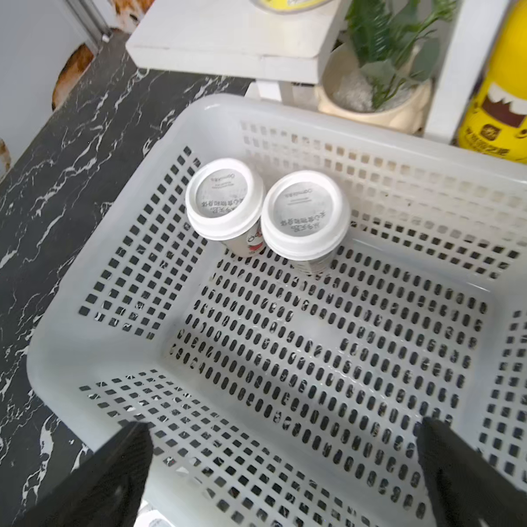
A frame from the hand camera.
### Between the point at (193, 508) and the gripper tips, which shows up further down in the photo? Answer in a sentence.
The point at (193, 508) is further down in the photo.

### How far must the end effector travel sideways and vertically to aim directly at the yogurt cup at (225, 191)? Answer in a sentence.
The alignment correction needed for the yogurt cup at (225, 191) in the gripper frame is 5.4 centimetres to the left and 2.6 centimetres up.

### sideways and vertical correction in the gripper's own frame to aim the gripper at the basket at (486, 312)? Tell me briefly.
Shift 17.2 centimetres to the right and 5.8 centimetres down.

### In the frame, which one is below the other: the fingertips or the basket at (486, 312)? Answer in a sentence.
The fingertips appear below the basket at (486, 312) in the frame.

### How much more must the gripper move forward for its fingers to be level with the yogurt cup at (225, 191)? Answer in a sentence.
The forward distance from the fingertips along the gripper's axis to the yogurt cup at (225, 191) is 20.0 centimetres.

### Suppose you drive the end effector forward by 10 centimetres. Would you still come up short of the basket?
yes

